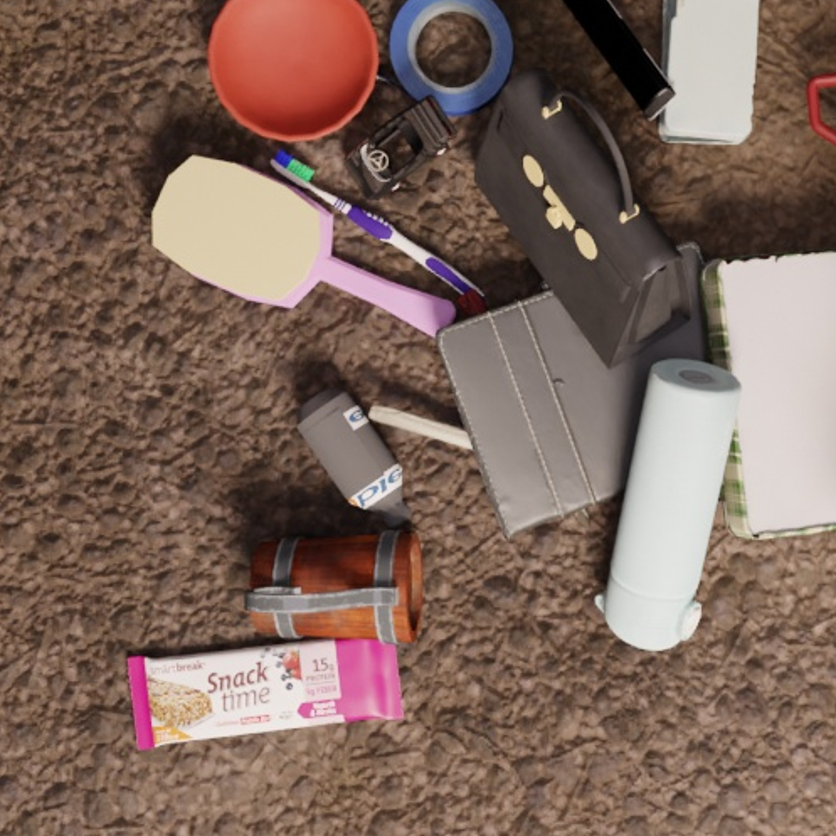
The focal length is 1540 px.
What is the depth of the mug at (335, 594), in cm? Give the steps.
Opposite edges: (245, 596), (424, 596)
Actual size parallel to the image plane ~ 12.6 cm
Size in the image = 424 - 245 = 179 px
Depth = focal length * actual size / size in the image = 1540 * 12.6 / 179 = 108.4 cm
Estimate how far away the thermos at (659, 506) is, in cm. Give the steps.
Opposite edges: (705, 361), (639, 648)
Actual size parallel to the image plane ~ 20.9 cm
Size in the image = sqrt((705 - 639)**2 + (648 - 361)**2) = 294 px
Depth = focal length * actual size / size in the image = 1540 * 20.9 / 294 = 109.5 cm
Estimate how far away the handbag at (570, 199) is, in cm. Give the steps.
Opposite edges: (501, 92), (662, 333)
Actual size parallel to the image plane ~ 19.3 cm
Size in the image = sqrt((662 - 501)**2 + (333 - 92)**2) = 290 px
Depth = focal length * actual size / size in the image = 1540 * 19.3 / 290 = 102.5 cm
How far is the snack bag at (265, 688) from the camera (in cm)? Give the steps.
Opposite edges: (132, 705), (399, 677)
Actual size parallel to the image plane ~ 19.8 cm
Size in the image = sqrt((399 - 132)**2 + (705 - 677)**2) = 268 px
Depth = focal length * actual size / size in the image = 1540 * 19.8 / 268 = 113.8 cm
